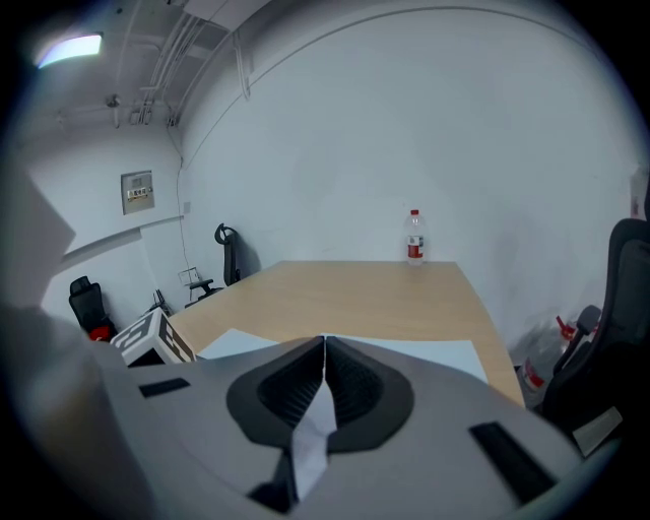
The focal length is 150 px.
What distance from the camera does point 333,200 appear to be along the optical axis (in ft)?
2.437

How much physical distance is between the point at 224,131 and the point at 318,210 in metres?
1.211

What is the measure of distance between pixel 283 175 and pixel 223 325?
2.722ft

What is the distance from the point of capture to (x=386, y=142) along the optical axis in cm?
54.2

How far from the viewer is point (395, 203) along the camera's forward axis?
24.23 inches

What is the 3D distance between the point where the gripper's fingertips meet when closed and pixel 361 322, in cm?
28.1

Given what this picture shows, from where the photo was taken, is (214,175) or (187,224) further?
(187,224)

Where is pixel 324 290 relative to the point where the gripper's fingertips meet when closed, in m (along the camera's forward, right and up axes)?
(0.432, -0.002, -0.057)

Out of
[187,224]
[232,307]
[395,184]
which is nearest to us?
[232,307]

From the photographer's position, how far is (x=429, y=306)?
35.3 cm

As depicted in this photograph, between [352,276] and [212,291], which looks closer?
[352,276]

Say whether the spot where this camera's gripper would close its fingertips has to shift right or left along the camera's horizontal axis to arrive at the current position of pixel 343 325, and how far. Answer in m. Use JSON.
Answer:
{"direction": "right", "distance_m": 0.048}

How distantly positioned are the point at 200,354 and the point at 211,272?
1.834 m

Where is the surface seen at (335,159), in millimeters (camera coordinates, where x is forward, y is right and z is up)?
(668, 42, 489)

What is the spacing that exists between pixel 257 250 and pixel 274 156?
0.692 metres

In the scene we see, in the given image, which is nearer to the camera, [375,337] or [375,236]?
[375,337]

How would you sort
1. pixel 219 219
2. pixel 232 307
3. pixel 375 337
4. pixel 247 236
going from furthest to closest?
pixel 219 219 > pixel 247 236 > pixel 232 307 > pixel 375 337

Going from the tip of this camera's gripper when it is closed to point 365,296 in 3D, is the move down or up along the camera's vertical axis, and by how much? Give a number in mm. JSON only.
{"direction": "down", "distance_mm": 60}

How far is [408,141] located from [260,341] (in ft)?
2.862

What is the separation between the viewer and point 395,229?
0.651m

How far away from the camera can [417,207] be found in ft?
1.893

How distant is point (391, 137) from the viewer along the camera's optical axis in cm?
52.5

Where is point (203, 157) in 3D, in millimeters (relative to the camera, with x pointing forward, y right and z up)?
(1196, -1328, 1102)

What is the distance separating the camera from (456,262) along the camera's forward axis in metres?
0.559

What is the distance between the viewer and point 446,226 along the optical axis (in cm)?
54.2

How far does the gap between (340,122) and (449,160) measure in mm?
519

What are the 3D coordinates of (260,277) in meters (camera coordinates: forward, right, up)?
(0.779, -0.357, -0.095)
